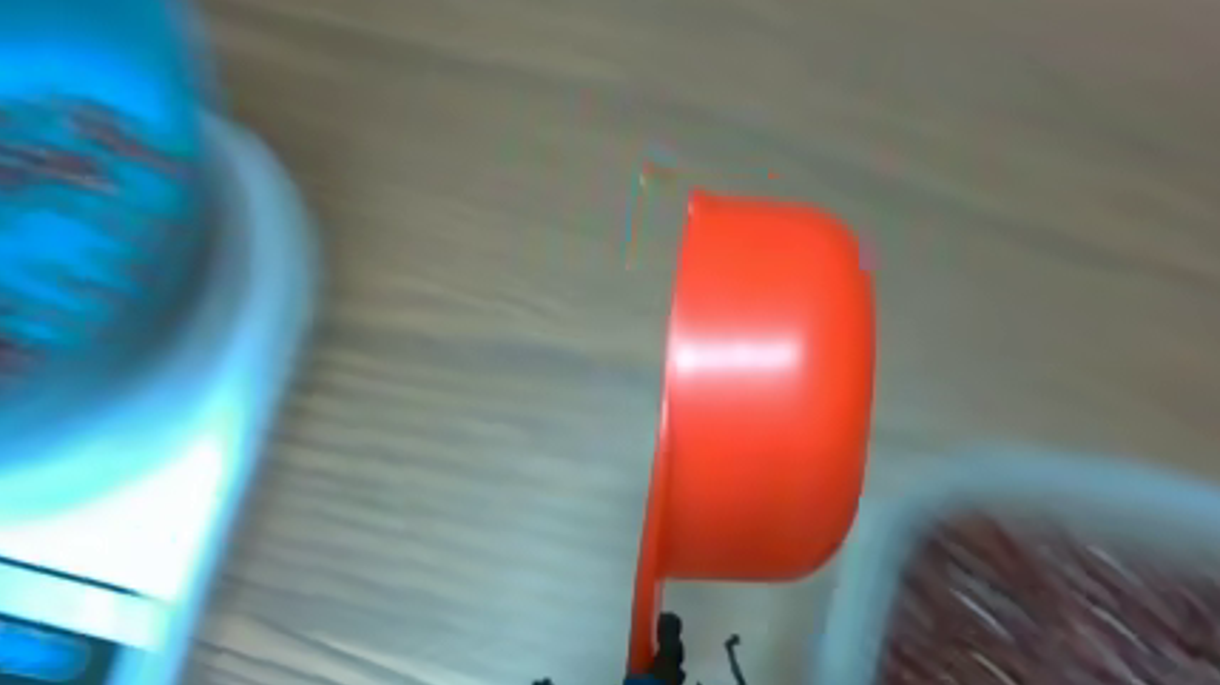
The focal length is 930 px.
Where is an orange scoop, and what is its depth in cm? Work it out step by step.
Position in the image: (769, 342)
Edges: (660, 431), (866, 458)
Apparent span = sqrt((866 - 660)^2 + (458 - 431)^2) = 208 px
True span: about 2.8 cm
Distance from the camera = focal length * true span / apparent span = 930 * 2.8 / 208 = 12.5 cm
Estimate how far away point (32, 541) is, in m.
0.271
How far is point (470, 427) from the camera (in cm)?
30.8
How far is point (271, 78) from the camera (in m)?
0.342
